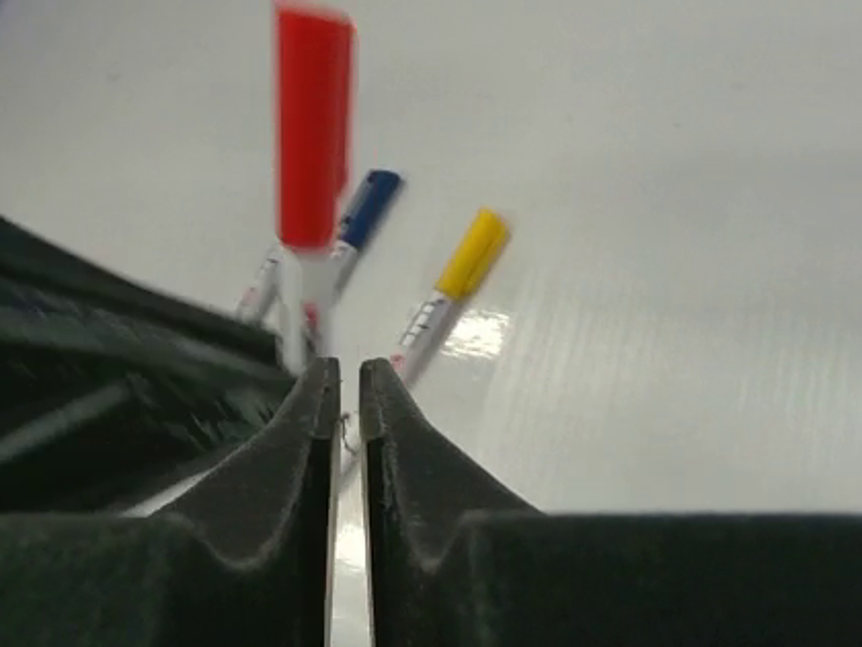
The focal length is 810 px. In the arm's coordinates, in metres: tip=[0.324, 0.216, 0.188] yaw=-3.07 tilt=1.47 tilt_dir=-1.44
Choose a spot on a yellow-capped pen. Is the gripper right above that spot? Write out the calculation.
Yellow-capped pen: at (485, 239)
Going straight down, the gripper lands at: (618, 563)
Error right in the picture ≈ -0.028 m
Error up in the picture ≈ 0.135 m
Picture right, in the arm's axes = (cos(yaw), sin(yaw)) = (cos(-3.07), sin(-3.07)) = (-0.997, -0.072)
Picture up, in the arm's axes = (-sin(yaw), cos(yaw)) = (0.072, -0.997)
Move = error right × picture right + error up × picture up = -0.028 × (-0.997, -0.072) + 0.135 × (0.072, -0.997) = (0.038, -0.133) m
New position = tip + move = (0.324, 0.216) + (0.038, -0.133) = (0.362, 0.083) m
Distance to move = √(0.038² + (-0.133)²) = 0.138 m
Lined up (within 0.02 m)? 0.138 ≥ 0.02, so no
